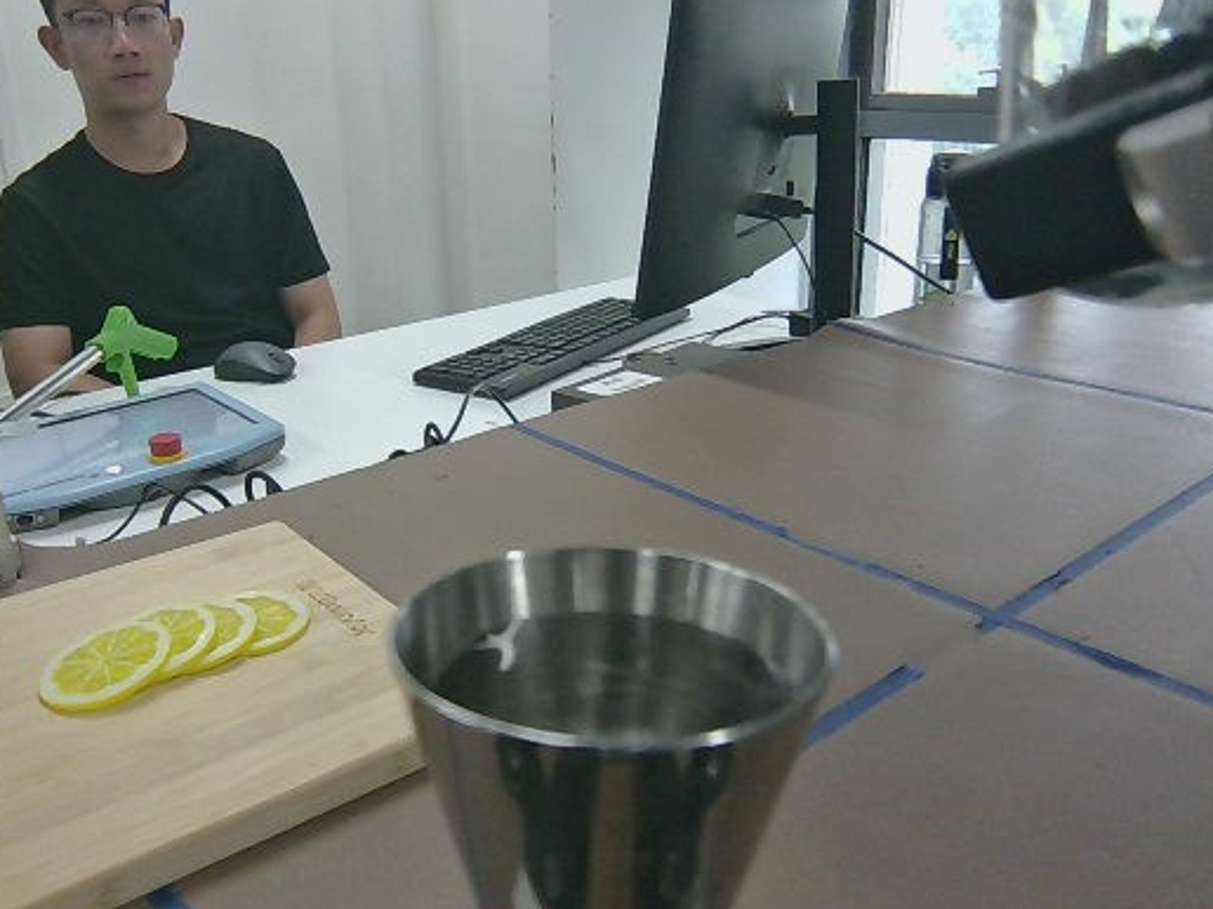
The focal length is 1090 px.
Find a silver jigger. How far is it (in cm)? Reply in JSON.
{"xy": [613, 702], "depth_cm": 14.2}
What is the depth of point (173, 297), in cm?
165.9
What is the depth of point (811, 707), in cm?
11.0
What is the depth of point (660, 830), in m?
0.10
